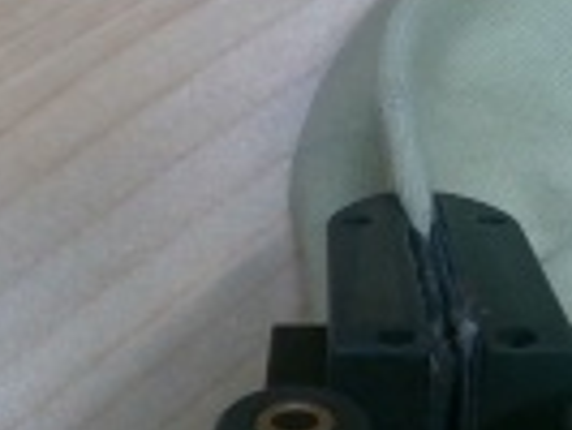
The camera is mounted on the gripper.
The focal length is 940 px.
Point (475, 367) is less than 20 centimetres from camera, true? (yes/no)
yes
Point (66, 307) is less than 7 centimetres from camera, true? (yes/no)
no
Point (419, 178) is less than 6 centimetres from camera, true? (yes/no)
no
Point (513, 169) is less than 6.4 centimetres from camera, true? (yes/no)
no
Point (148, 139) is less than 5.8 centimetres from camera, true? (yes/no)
no
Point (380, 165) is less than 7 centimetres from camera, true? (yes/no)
no
